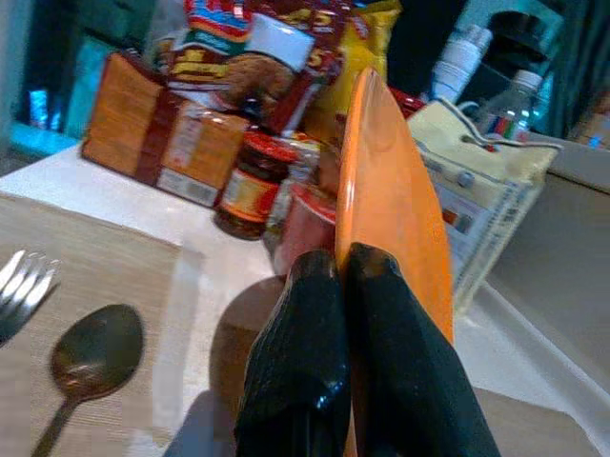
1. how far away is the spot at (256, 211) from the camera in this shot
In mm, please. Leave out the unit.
403
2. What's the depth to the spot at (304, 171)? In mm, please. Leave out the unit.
428
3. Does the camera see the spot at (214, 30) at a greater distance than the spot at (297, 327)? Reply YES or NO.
YES.
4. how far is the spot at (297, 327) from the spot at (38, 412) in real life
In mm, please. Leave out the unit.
164
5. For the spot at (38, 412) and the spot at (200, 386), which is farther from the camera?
spot at (200, 386)
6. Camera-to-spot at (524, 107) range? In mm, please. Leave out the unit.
481
